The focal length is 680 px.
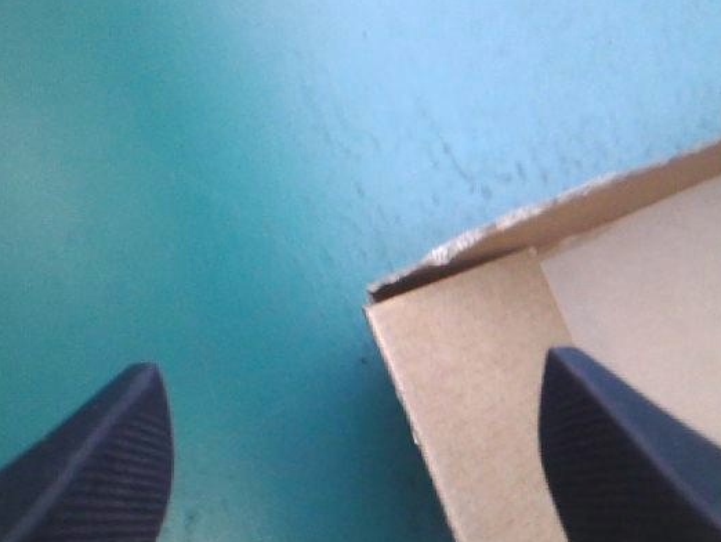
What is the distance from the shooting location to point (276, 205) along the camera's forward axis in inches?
13.05

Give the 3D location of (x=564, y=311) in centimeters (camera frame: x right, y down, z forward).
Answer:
(9.2, 1.8, 31.5)

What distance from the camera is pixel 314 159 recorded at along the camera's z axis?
1.086 feet

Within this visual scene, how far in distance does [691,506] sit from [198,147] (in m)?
0.30

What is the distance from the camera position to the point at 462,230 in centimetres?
32.3

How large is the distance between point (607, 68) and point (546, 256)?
9.5 centimetres

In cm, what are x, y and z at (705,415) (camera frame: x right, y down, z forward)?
(15.0, 6.2, 30.8)

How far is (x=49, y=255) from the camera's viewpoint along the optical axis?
13.41 inches

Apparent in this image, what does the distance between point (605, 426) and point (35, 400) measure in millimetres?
311

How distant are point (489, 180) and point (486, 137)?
0.02 metres

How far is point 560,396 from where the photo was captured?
110 mm

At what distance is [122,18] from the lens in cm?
34.7

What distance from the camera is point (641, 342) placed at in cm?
31.2

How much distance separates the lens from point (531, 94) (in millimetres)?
324

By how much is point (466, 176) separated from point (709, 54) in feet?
0.41

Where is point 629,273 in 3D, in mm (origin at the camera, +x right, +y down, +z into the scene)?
(121, 1, 314)

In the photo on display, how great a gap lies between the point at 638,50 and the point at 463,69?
0.268 ft

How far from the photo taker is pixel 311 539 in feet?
1.05
